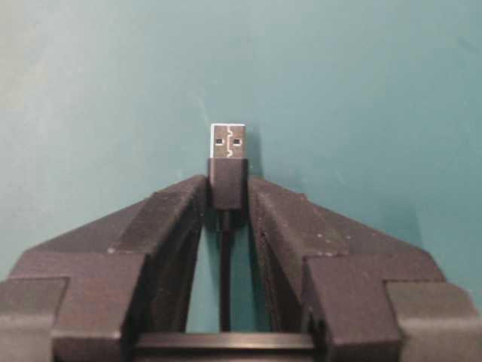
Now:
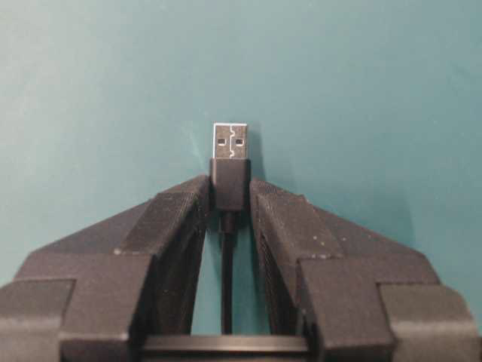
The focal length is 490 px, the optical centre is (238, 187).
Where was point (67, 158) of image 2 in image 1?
[82, 123]
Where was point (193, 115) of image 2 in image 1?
[201, 83]
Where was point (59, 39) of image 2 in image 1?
[77, 15]
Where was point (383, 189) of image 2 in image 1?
[380, 149]
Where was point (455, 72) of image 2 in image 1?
[446, 42]
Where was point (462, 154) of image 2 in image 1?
[453, 117]
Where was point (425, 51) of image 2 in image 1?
[418, 24]
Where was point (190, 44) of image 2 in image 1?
[200, 19]
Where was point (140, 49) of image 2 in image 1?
[153, 23]
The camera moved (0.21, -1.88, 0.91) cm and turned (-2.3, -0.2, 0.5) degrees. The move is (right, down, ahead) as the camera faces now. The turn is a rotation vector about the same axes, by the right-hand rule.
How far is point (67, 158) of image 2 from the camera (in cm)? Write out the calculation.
Same point in image 1: (82, 123)
Lens distortion: small
Corrected for the turn = (82, 123) rotated by (2.3, 0.2, -0.5) degrees = (82, 104)
Shift in y = 104 - 158 = -54 px
Pixels from centre = 104 - 187 = -83 px
Depth = (focal length * move down - pixels from centre * move ahead) / shift = (490 * (-1.88) - (-83) * 0.91) / (-54) = (-921.2 - (-75.53)) / (-54) = -845.67 / (-54) = 15.7 cm
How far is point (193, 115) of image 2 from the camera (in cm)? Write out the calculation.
Same point in image 1: (201, 83)
Lens distortion: small
Corrected for the turn = (201, 83) rotated by (2.3, 0.2, -0.5) degrees = (201, 63)
Shift in y = 63 - 115 = -52 px
Pixels from centre = 63 - 187 = -124 px
Depth = (focal length * move down - pixels from centre * move ahead) / shift = (490 * (-1.88) - (-124) * 0.91) / (-52) = (-921.2 - (-112.84)) / (-52) = -808.36 / (-52) = 15.5 cm
